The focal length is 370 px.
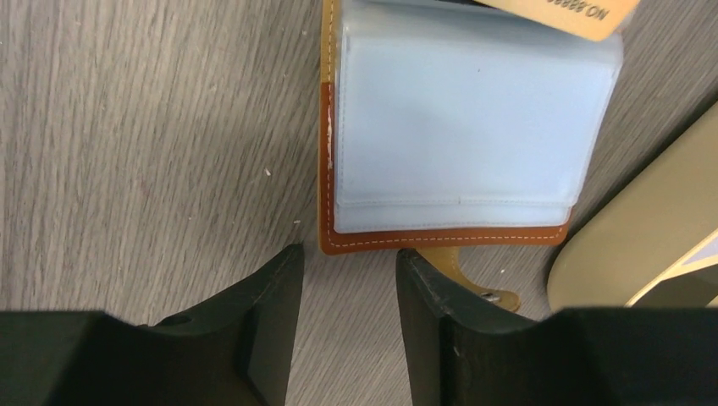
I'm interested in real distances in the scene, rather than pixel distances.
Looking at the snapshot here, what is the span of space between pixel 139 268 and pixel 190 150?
2.16 inches

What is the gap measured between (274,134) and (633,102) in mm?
140

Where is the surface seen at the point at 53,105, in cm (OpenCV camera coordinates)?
(-9.2, -3.1, 11.0)

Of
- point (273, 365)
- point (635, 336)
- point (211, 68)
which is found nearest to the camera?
point (635, 336)

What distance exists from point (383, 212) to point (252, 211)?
0.05 meters

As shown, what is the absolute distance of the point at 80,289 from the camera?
14.2 centimetres

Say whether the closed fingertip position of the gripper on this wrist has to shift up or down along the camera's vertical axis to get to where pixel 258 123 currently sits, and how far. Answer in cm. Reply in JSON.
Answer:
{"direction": "up", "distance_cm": 4.6}

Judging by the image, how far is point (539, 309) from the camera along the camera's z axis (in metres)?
0.19

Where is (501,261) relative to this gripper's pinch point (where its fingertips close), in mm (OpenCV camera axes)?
(72, 8, 23)

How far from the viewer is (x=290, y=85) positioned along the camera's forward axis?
0.392 ft

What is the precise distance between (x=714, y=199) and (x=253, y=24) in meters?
0.17

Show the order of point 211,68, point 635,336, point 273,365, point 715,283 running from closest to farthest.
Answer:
point 635,336 < point 273,365 < point 211,68 < point 715,283

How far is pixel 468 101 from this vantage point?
115 mm

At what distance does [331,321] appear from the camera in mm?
173

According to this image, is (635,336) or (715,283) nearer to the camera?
(635,336)

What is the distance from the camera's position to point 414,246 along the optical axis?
135 millimetres

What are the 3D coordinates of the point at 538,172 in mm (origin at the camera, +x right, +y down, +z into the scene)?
(65, -12, 130)

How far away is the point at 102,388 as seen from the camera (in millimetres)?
35

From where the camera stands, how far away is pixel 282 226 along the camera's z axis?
14.4cm

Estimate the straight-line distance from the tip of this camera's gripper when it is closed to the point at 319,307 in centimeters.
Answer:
3.5

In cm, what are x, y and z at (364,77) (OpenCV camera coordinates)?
(0.3, -3.8, 10.7)

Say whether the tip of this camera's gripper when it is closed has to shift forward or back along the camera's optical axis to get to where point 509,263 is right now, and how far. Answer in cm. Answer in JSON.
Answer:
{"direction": "forward", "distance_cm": 2.4}

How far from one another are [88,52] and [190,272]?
0.08 m

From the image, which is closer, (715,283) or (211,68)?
(211,68)

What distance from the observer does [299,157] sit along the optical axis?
0.432 feet

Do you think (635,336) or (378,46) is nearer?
(635,336)

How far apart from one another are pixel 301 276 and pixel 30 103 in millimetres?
100
